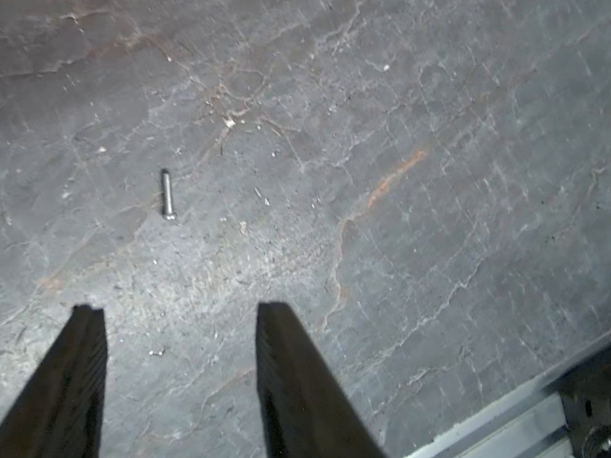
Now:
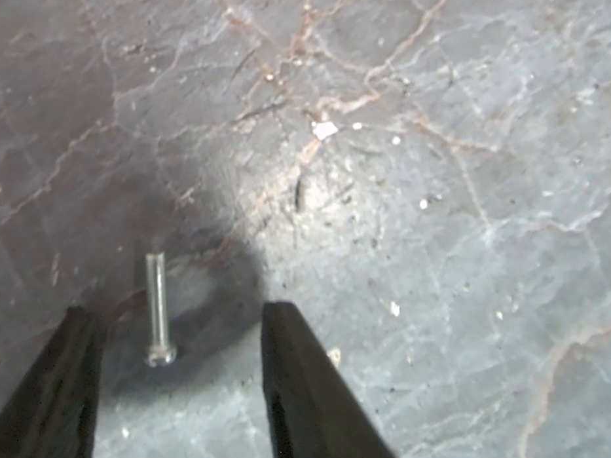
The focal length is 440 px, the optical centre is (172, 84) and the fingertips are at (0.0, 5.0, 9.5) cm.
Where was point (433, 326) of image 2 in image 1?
[284, 210]
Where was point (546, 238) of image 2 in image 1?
[327, 169]
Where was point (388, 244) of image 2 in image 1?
[260, 172]
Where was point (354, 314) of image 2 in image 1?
[249, 205]
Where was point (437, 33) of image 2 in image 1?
[269, 84]
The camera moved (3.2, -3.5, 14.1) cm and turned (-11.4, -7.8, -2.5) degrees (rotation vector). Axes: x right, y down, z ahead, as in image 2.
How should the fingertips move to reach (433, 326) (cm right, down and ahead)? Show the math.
Same point in image 1: (284, 210)
Lens distortion: small
With the camera's turn undone = (284, 210) rotated by (11.4, 7.8, 2.5) degrees = (341, 129)
Parallax in y = 129 - 326 = -197 px
Pixels from centre = 129 - 84 = 45 px
Depth = (focal length * move down - pixels from centre * move ahead) / parallax = (440 * (-3.5) - 45 * 14.1) / (-197) = (-1540 - 634.5) / (-197) = -2174.5 / (-197) = 11.0 cm
Right of the camera: about 6.5 cm
Down from the camera: about 5.7 cm
Offset = (right, down, depth) - fingertips = (6.5, 5.7, 11.0) - (0.0, 5.0, 9.5) = (6.5, 0.7, 1.5) cm
Between the fingers? no
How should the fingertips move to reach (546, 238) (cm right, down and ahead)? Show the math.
Same point in image 1: (327, 169)
Lens distortion: small
With the camera's turn undone = (327, 169) rotated by (11.4, 7.8, 2.5) degrees = (392, 91)
Parallax in x = 392 - 546 = -154 px
Pixels from centre = 392 - 172 = 220 px
Depth = (focal length * move right - pixels from centre * move ahead) / parallax = (440 * 3.2 - 220 * 14.1) / (-154) = (1408 - 3102) / (-154) = -1694 / (-154) = 11.0 cm
Right of the camera: about 9.4 cm
Down from the camera: about 3.6 cm
Offset = (right, down, depth) - fingertips = (9.4, 3.6, 11.0) - (0.0, 5.0, 9.5) = (9.4, -1.4, 1.5) cm
Between the fingers? no
